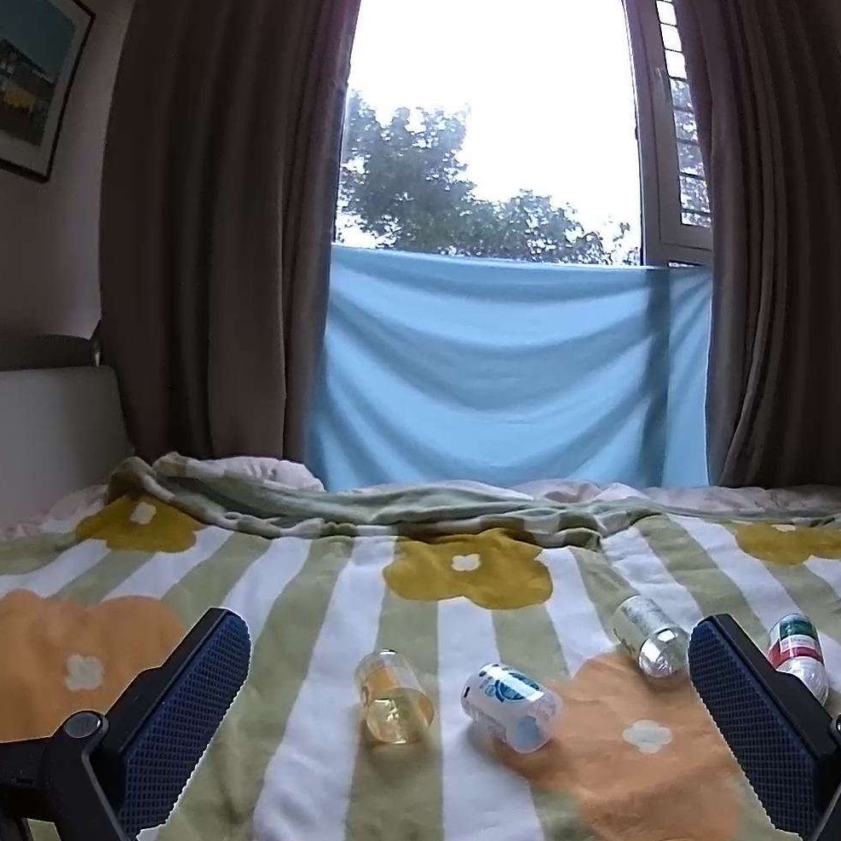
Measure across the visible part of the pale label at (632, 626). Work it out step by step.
True span ≈ 5.8 cm
Opposite edges: (617, 639), (658, 606)
Span in the image = √((658 - 617)² + (639 - 606)²) = 53 px
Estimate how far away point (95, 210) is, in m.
0.952
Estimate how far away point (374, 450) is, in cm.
131.4
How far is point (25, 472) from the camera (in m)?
0.702
